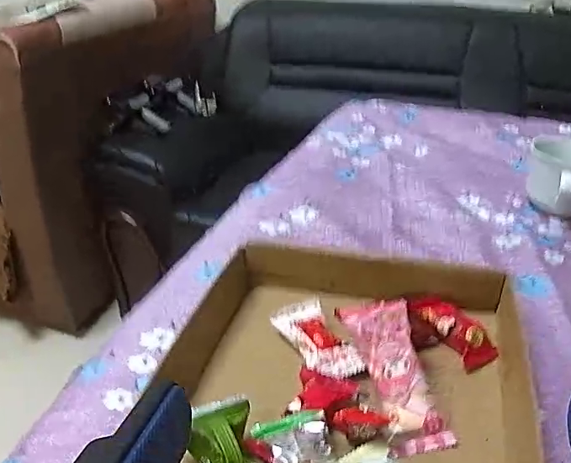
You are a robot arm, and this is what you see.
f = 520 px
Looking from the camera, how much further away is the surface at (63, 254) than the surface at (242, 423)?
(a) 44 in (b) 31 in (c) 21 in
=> a
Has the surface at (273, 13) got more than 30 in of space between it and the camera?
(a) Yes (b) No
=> a
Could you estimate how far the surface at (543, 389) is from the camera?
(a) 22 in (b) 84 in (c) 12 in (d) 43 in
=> c
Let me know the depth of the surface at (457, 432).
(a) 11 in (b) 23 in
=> a
